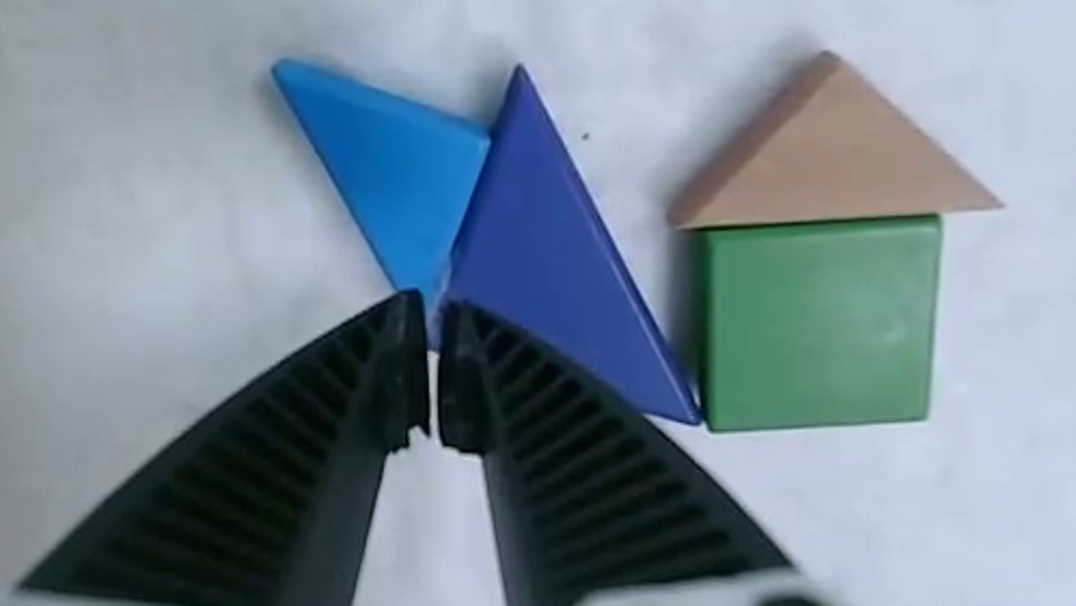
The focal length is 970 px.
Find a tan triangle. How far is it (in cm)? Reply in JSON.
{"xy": [829, 154], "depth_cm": 14.2}
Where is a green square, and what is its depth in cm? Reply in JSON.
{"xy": [820, 311], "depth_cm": 14.9}
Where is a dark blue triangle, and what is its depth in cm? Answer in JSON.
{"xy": [535, 262], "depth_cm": 14.7}
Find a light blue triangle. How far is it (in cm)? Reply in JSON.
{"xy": [402, 160], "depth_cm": 14.3}
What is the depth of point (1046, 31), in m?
0.143
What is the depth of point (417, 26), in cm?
14.6
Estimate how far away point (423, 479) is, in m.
0.171
